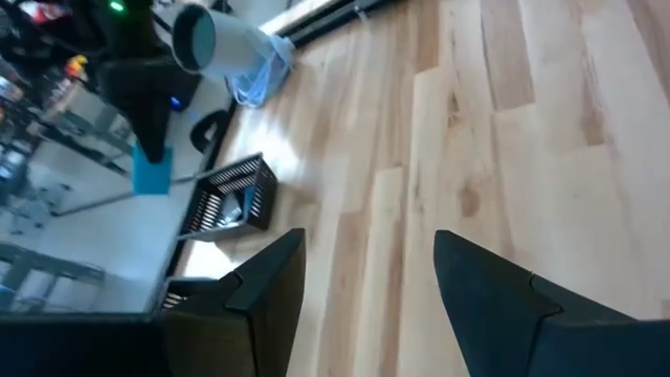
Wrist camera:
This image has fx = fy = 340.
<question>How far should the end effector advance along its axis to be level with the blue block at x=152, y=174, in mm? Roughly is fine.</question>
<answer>230 millimeters</answer>
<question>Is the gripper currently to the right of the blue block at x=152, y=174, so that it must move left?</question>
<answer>Yes</answer>
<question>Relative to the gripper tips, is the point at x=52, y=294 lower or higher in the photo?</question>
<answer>Lower</answer>
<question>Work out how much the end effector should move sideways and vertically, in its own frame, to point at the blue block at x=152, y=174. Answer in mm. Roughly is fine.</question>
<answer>198 millimeters to the left and 45 millimeters down</answer>
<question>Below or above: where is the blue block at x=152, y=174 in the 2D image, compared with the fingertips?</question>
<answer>Above</answer>
